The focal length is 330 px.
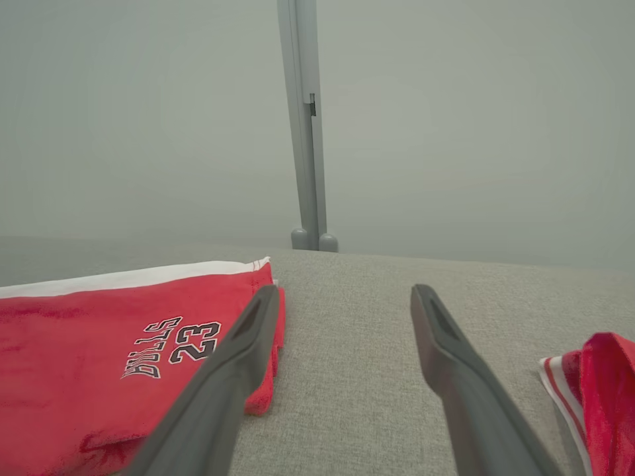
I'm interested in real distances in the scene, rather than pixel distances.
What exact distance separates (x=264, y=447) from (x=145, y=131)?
70.0 centimetres

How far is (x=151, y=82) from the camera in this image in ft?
2.127

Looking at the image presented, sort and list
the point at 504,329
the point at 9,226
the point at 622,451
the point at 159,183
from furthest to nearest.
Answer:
1. the point at 9,226
2. the point at 159,183
3. the point at 504,329
4. the point at 622,451

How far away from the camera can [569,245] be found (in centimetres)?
57.6

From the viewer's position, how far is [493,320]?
10.21 inches

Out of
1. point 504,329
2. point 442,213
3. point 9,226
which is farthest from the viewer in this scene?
point 9,226

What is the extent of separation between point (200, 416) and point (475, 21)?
58.8cm

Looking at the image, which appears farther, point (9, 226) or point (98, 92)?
point (9, 226)

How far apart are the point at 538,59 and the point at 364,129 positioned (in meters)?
0.275

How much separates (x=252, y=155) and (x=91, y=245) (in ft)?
1.089

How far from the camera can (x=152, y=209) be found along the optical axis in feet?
2.605

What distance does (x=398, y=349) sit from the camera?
0.770ft

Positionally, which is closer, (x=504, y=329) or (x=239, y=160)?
(x=504, y=329)

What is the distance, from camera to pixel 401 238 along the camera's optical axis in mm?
661

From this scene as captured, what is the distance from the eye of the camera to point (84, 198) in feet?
2.714

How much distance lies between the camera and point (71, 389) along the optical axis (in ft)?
0.649

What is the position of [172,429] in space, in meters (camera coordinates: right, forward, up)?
(-0.026, 0.057, -0.034)

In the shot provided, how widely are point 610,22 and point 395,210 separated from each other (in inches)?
15.95

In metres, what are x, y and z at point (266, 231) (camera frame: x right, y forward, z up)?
(-0.118, 0.752, 0.015)

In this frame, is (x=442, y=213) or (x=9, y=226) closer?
(x=442, y=213)

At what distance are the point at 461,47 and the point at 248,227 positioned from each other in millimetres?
525

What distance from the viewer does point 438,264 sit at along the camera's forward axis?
0.357 meters

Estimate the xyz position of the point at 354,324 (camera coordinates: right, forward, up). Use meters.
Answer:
(0.030, 0.262, -0.071)
